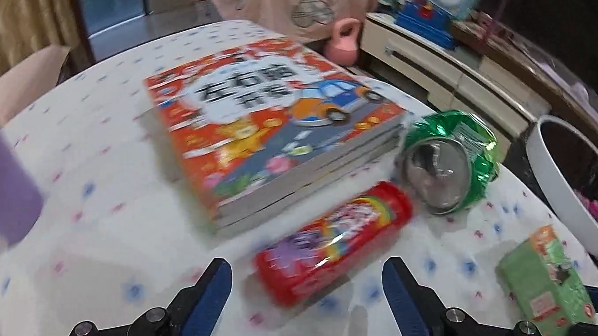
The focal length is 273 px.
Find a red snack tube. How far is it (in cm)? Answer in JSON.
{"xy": [335, 242], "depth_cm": 12.5}
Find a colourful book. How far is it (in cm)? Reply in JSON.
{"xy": [273, 118], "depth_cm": 17.8}
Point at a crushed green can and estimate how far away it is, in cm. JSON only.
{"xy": [450, 162], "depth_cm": 15.3}
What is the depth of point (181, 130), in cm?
16.4
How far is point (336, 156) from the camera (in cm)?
16.9
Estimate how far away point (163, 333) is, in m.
0.065
